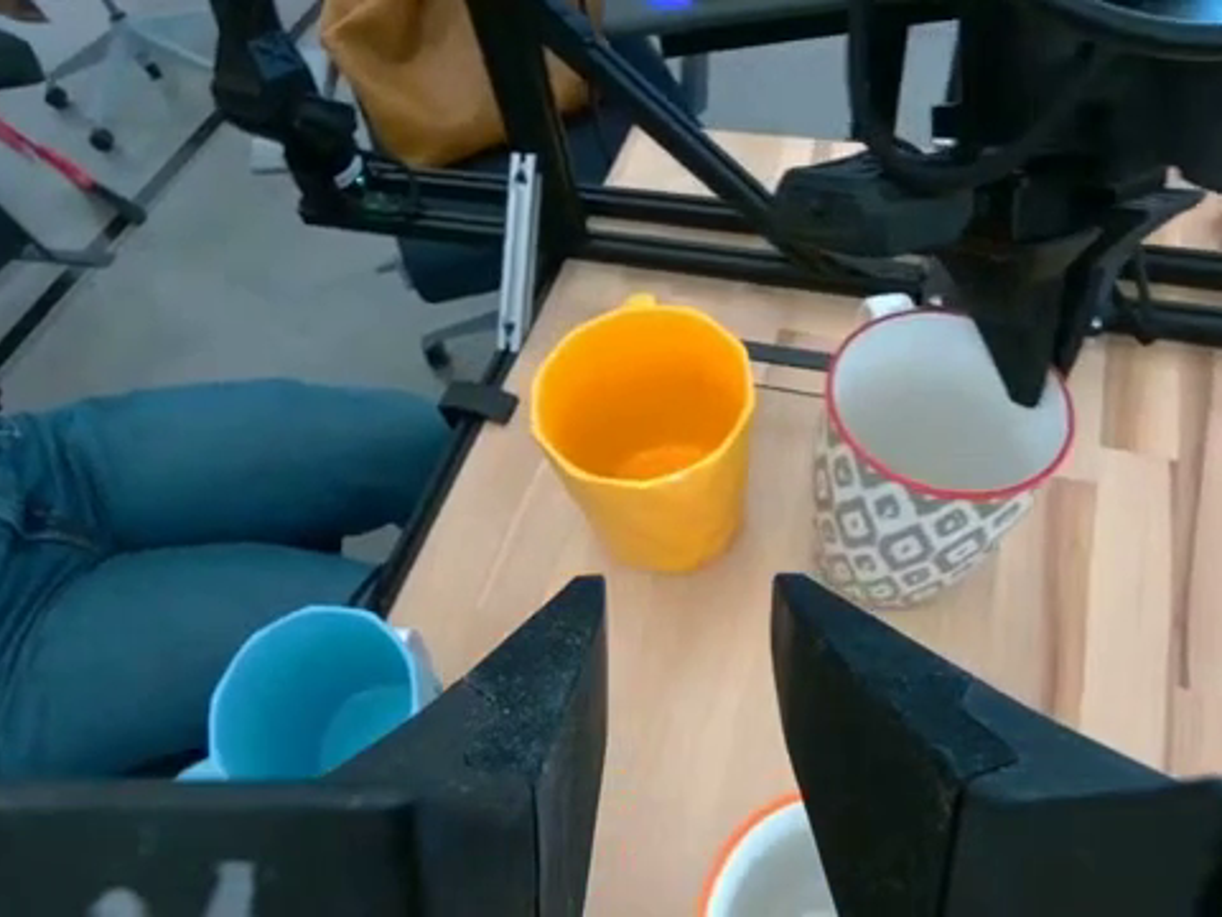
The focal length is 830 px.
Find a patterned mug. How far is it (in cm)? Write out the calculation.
Location: (935, 454)
Edges: (827, 407), (1012, 524)
Span in the image = sqrt((1012 - 827)**2 + (524 - 407)**2) = 219 px
Real span ~ 8.0 cm
Distance from the camera = focal length * real span / span in the image = 830 * 8.0 / 219 = 30.3 cm
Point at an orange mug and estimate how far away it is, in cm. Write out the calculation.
Location: (640, 393)
Edges: (626, 562), (654, 298)
Span in the image = sqrt((654 - 626)**2 + (562 - 298)**2) = 265 px
Real span ~ 11.5 cm
Distance from the camera = focal length * real span / span in the image = 830 * 11.5 / 265 = 36.0 cm
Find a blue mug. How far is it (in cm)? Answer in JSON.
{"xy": [329, 678], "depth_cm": 39.6}
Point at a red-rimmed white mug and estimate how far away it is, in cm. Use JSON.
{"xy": [765, 882], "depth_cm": 22.3}
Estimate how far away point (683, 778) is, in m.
0.337
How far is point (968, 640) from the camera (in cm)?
49.0
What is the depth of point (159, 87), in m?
2.518
